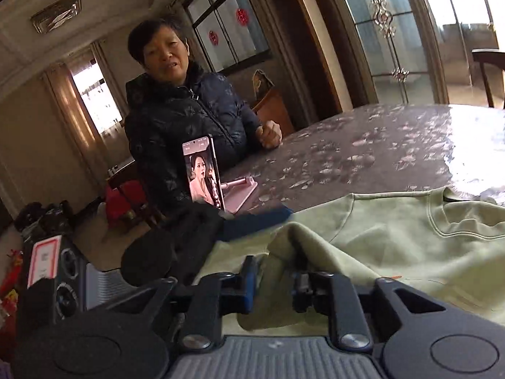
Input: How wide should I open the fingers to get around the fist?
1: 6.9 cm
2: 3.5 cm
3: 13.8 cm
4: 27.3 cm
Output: 1
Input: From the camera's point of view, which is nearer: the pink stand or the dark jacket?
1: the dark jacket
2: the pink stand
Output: 2
